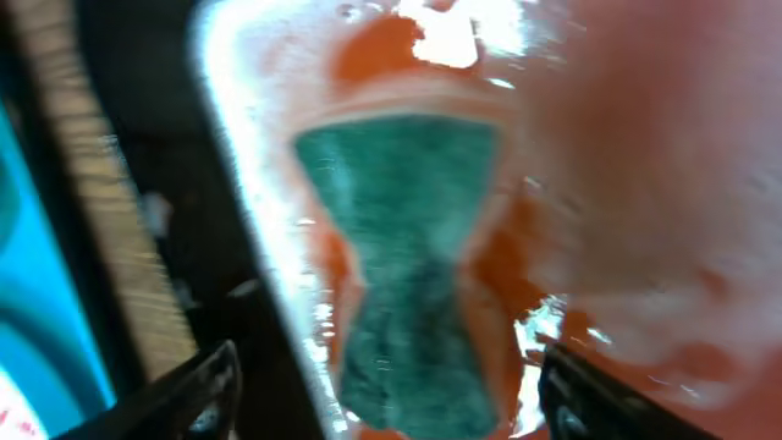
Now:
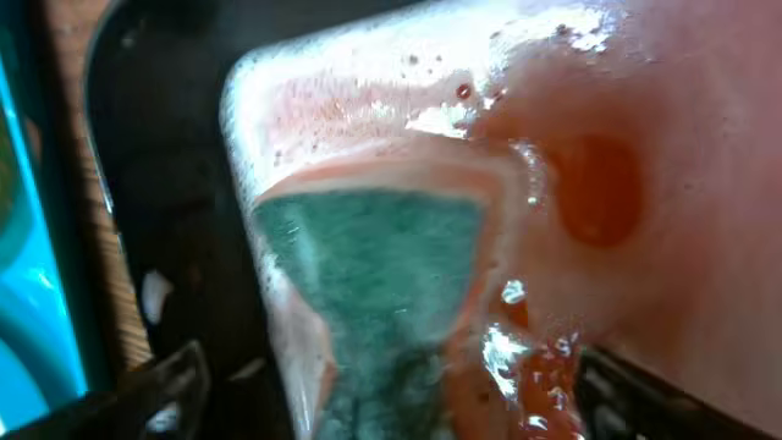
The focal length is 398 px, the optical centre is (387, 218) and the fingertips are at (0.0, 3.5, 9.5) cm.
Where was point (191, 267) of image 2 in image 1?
[188, 193]
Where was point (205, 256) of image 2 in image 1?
[198, 184]
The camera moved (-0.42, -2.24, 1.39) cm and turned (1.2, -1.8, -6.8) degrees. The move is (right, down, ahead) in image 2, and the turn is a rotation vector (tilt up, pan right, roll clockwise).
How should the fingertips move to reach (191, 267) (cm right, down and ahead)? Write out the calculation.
Match in image 1: (188, 193)
Lens distortion: small
With the camera's turn undone = (188, 193) rotated by (-1.2, 1.8, 6.8) degrees = (207, 179)
Shift in y = 179 - 267 = -88 px
Pixels from centre = 179 - 218 = -39 px
Depth = (focal length · move down - pixels from centre · move ahead) / shift = (398 · (-2.24) - (-39) · 1.39) / (-88) = (-891.52 - (-54.21)) / (-88) = -837.31 / (-88) = 9.5 cm
Right of the camera = (x - centre x) · depth / focal length = (191 - 387) · 9.5 / 398 = -4.7 cm
Down from the camera = (y - centre y) · depth / focal length = (267 - 218) · 9.5 / 398 = 1.2 cm
From the fingertips = (right, down, depth) - fingertips = (-4.7, 1.2, 9.5) - (0.0, 3.5, 9.5) = (-4.7, -2.3, 0.0) cm
Is that point where the fingertips would close? no
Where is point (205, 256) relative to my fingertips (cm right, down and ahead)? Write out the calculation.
Match in image 1: (198, 184)
Lens distortion: small
With the camera's turn undone = (198, 184) rotated by (-1.2, 1.8, 6.8) degrees = (218, 172)
Shift in y = 172 - 256 = -84 px
Pixels from centre = 172 - 218 = -46 px
Depth = (focal length · move down - pixels from centre · move ahead) / shift = (398 · (-2.24) - (-46) · 1.39) / (-84) = (-891.52 - (-63.94)) / (-84) = -827.58 / (-84) = 9.9 cm
Right of the camera = (x - centre x) · depth / focal length = (205 - 387) · 9.9 / 398 = -4.5 cm
Down from the camera = (y - centre y) · depth / focal length = (256 - 218) · 9.9 / 398 = 0.9 cm
From the fingertips = (right, down, depth) - fingertips = (-4.5, 0.9, 9.9) - (0.0, 3.5, 9.5) = (-4.5, -2.6, 0.4) cm
Is that point where the fingertips would close? no
